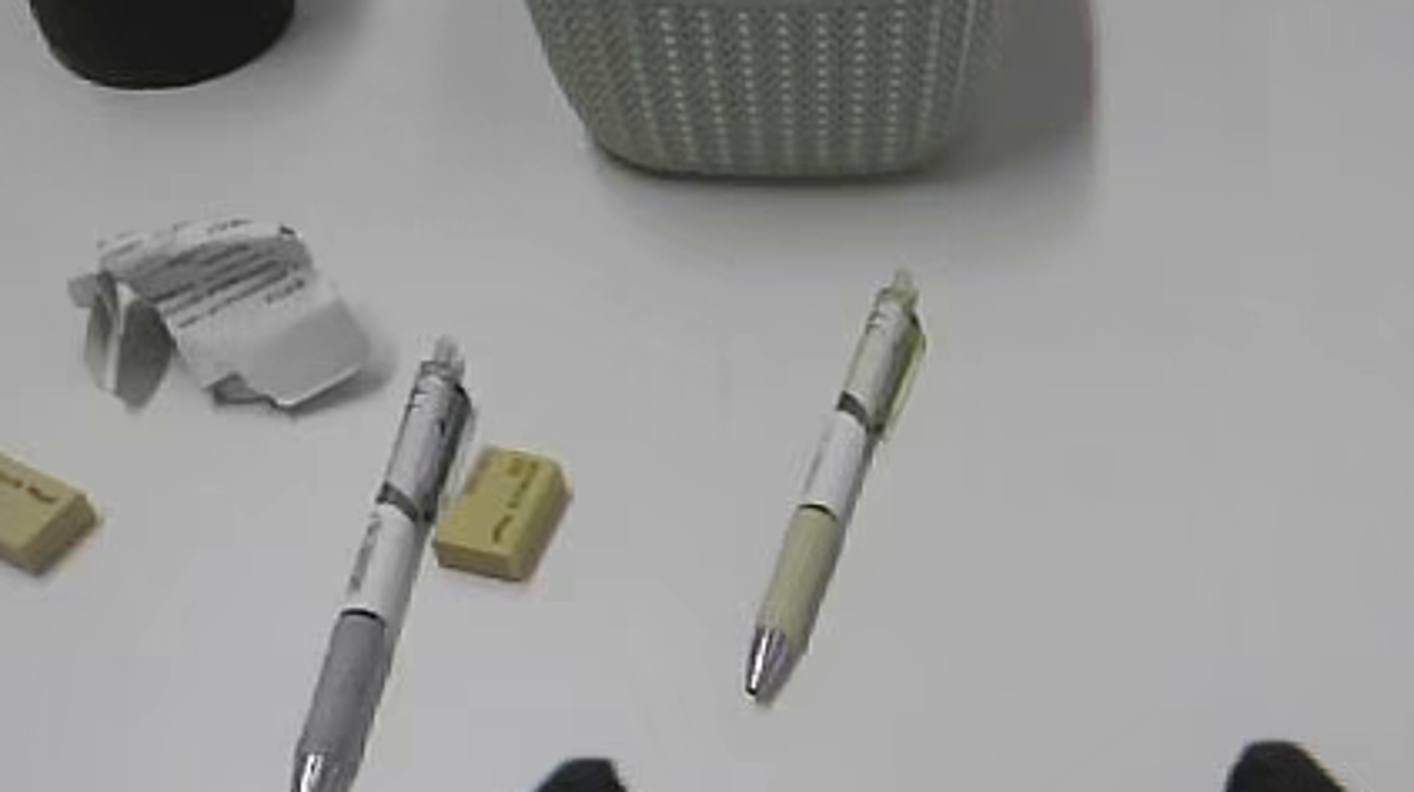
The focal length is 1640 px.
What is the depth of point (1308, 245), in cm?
49.1
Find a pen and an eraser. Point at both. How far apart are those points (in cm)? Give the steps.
Pen: pixel (362, 643), depth ≈ 38.3 cm
Eraser: pixel (496, 526), depth ≈ 40.3 cm
Difference in the image plane ≈ 3.7 cm
Depth difference = 40.3 − 38.3 = 2.0 cm
Total distance = √(difference in the image plane² + depth difference²) = √(3.7² + 2.0²) = 4.2 cm
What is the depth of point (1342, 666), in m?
0.401
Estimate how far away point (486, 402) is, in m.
0.441
